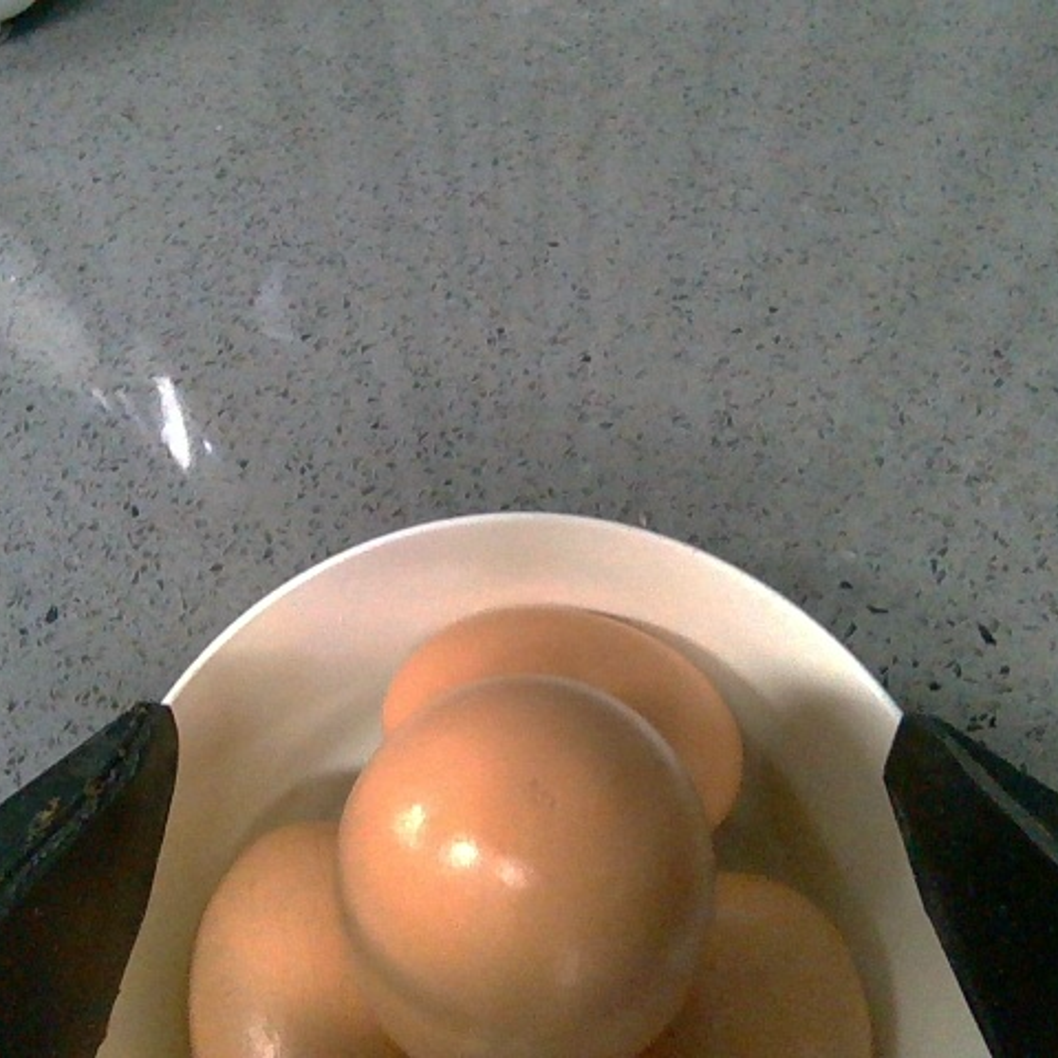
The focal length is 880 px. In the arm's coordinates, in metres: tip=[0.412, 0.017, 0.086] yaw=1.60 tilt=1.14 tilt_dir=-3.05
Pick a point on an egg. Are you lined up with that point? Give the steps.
Egg: at (525, 871)
Going straight down, the gripper lands at: (517, 737)
Error right in the picture ≈ 0.002 m
Error up in the picture ≈ -0.017 m
Picture right, in the arm's axes = (cos(yaw), sin(yaw)) = (cos(1.60), sin(1.60)) = (-0.029, 1.000)
Picture up, in the arm's axes = (-sin(yaw), cos(yaw)) = (-1.000, -0.029)
Move = error right × picture right + error up × picture up = 0.002 × (-0.029, 1.000) + (-0.017) × (-1.000, -0.029) = (0.017, 0.002) m
New position = tip + move = (0.412, 0.017) + (0.017, 0.002) = (0.429, 0.019) m
Distance to move = √(0.017² + 0.002²) = 0.017 m
Lined up (within 0.02 m)? 0.017 < 0.02, so yes
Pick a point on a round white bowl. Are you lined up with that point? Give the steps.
Round white bowl: at (274, 664)
Going straight down, the gripper lands at: (517, 737)
Error right in the picture ≈ -0.038 m
Error up in the picture ≈ 0.024 m
Picture right, in the arm's axes = (cos(yaw), sin(yaw)) = (cos(1.60), sin(1.60)) = (-0.029, 1.000)
Picture up, in the arm's axes = (-sin(yaw), cos(yaw)) = (-1.000, -0.029)
Move = error right × picture right + error up × picture up = -0.038 × (-0.029, 1.000) + 0.024 × (-1.000, -0.029) = (-0.023, -0.039) m
New position = tip + move = (0.412, 0.017) + (-0.023, -0.039) = (0.389, -0.022) m
Distance to move = √((-0.023)² + (-0.039)²) = 0.045 m
Lined up (within 0.02 m)? 0.045 ≥ 0.02, so no
